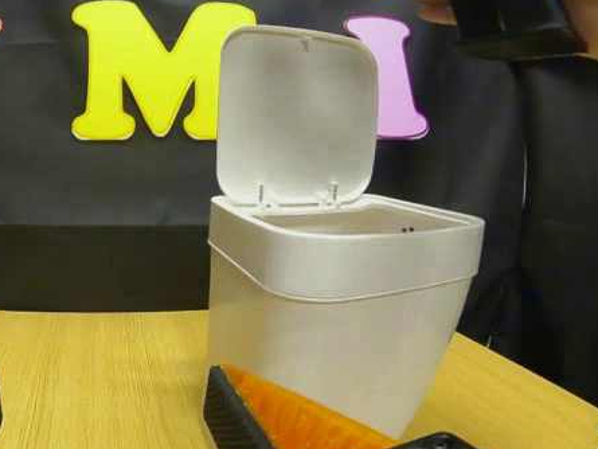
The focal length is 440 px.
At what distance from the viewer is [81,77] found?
59.2cm

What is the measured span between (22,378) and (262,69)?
1.522ft

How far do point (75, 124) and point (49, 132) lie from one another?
4.8 cm

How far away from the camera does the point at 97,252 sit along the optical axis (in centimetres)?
63.4

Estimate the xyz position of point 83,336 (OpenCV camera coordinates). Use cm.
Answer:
(-29.0, 18.7, 53.3)

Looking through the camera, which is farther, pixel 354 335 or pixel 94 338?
pixel 94 338

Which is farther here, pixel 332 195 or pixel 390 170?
pixel 390 170

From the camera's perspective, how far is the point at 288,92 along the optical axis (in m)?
0.391

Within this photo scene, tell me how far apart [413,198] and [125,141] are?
0.601 metres

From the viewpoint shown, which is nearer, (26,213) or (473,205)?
(26,213)

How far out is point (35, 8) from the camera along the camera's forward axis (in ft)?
1.776

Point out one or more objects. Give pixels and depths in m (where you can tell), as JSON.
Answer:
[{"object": "counter", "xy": [86, 381], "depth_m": 0.429}, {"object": "bin", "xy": [335, 313]}]

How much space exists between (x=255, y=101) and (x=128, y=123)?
0.344 meters

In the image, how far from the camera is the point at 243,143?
38.9 cm

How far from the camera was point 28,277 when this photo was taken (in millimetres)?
588

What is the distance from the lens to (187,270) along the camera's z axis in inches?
28.07

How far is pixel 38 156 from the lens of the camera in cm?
57.3

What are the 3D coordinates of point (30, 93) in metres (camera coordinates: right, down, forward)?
(-0.413, -0.245, 0.556)
